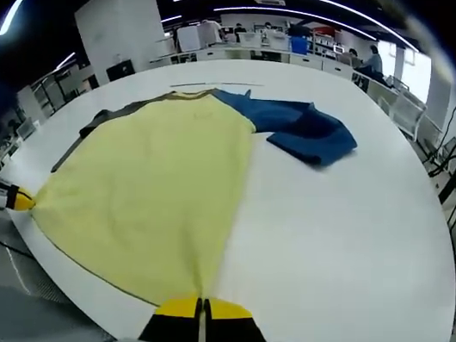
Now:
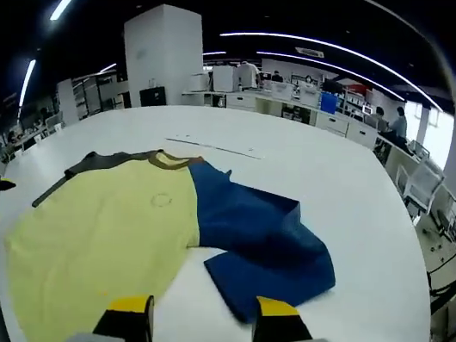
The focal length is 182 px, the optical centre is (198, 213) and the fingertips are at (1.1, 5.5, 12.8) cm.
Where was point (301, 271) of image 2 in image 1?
[330, 137]
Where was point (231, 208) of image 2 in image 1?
[263, 110]
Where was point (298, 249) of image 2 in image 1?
[325, 123]
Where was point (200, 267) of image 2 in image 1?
[265, 142]
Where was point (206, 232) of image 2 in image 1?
[256, 122]
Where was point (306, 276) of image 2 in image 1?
[334, 140]
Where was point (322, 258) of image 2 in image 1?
[341, 129]
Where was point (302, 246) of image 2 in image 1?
[327, 121]
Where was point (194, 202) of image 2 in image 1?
[233, 110]
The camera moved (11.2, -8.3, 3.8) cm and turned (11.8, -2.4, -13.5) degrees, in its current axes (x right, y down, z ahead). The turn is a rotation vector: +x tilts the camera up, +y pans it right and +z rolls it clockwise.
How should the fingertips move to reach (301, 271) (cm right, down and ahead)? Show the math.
Match in image 1: (330, 137)
Lens distortion: too large to triangulate
Depth ≈ 16.5 cm
Right of the camera ≈ 11.0 cm
Down from the camera ≈ 6.2 cm
Offset = (right, down, depth) - fingertips = (11.0, 6.2, 16.5) - (1.1, 5.5, 12.8) = (9.9, 0.7, 3.7) cm
Between the fingers? no
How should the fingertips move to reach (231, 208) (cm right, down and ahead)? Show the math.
Match in image 1: (263, 110)
Lens distortion: too large to triangulate
Depth ≈ 25.1 cm
Right of the camera = (x - centre x) * depth / focal length = (231 - 198) * 25.1 / 182 = 4.6 cm
Down from the camera = (y - centre y) * depth / focal length = (208 - 213) * 25.1 / 182 = -0.7 cm
Offset = (right, down, depth) - fingertips = (4.6, -0.7, 25.1) - (1.1, 5.5, 12.8) = (3.5, -6.2, 12.3) cm
Between the fingers? no
